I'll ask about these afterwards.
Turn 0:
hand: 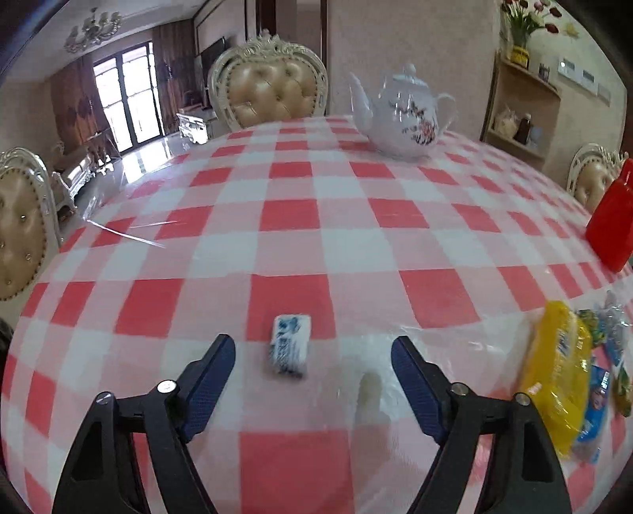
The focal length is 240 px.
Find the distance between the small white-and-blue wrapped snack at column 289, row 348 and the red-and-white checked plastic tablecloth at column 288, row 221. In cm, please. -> 13.3
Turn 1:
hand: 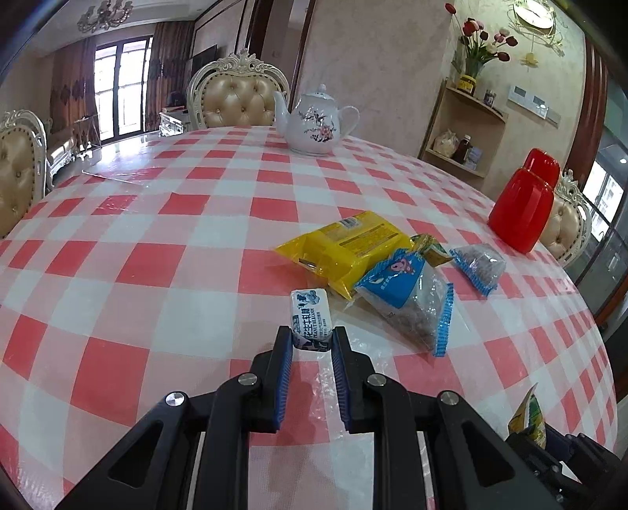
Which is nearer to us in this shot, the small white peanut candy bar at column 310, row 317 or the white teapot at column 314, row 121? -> small white peanut candy bar
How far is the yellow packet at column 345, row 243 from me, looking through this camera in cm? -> 18.6
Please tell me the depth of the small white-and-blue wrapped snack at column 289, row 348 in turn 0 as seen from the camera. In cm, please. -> 12.4
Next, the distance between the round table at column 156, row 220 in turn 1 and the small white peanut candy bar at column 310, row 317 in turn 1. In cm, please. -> 21.3
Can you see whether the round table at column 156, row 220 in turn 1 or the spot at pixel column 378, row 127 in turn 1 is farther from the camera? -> spot at pixel column 378, row 127 in turn 1
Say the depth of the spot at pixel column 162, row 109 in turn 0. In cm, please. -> 296.4
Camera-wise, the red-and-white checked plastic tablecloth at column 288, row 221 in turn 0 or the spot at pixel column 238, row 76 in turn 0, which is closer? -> red-and-white checked plastic tablecloth at column 288, row 221 in turn 0
